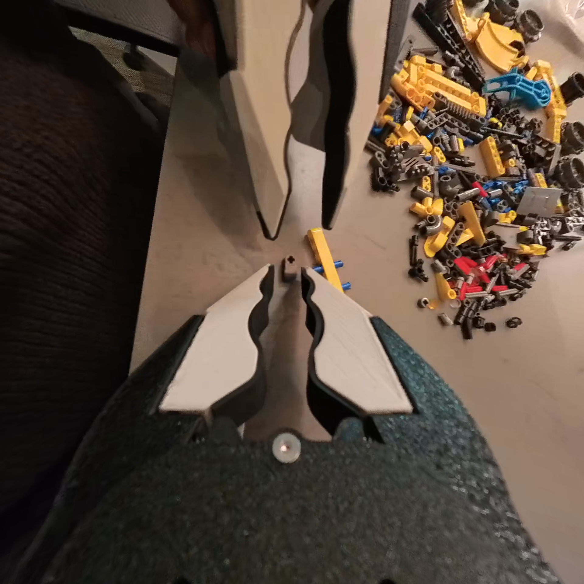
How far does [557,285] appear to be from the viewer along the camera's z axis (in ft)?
0.765

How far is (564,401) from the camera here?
20.7cm

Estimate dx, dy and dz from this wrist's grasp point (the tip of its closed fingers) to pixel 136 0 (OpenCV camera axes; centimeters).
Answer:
(-15.1, -26.8, 8.5)

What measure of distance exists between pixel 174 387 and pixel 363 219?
0.548ft

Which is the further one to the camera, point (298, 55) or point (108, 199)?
point (298, 55)

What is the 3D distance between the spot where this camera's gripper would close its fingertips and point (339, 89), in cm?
9.3

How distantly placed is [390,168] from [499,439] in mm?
219

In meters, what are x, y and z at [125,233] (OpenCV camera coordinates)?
(-0.097, -0.034, 0.142)

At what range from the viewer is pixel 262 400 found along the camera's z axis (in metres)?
0.076

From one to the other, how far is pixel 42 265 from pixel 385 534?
0.150m

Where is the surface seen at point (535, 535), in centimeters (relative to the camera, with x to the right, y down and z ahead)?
(17.3, 17.3, 17.4)

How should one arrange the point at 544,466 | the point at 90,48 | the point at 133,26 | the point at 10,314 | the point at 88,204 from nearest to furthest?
the point at 10,314 < the point at 88,204 < the point at 90,48 < the point at 544,466 < the point at 133,26

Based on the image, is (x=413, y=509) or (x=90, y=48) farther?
(x=90, y=48)

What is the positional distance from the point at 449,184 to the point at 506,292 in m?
0.103

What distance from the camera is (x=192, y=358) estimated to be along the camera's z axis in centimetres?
7.7

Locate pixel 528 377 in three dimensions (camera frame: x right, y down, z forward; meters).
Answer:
(0.194, 0.070, 0.201)

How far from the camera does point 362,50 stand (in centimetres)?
10.7

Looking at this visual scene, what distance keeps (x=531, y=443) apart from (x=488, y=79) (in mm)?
358

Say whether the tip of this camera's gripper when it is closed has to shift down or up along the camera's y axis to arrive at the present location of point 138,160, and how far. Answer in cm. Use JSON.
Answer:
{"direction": "up", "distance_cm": 6.8}

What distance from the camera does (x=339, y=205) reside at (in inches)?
5.41

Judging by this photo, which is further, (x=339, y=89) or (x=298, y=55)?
(x=298, y=55)

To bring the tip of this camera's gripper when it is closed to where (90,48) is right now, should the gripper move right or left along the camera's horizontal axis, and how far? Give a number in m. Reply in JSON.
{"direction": "left", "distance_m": 0.130}

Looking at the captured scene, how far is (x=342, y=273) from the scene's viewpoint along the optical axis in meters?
0.171

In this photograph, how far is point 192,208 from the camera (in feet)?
0.492

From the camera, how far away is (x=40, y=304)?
0.110m

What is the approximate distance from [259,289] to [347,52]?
0.110 metres

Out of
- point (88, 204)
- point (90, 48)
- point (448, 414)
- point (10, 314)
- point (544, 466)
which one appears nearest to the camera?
point (448, 414)
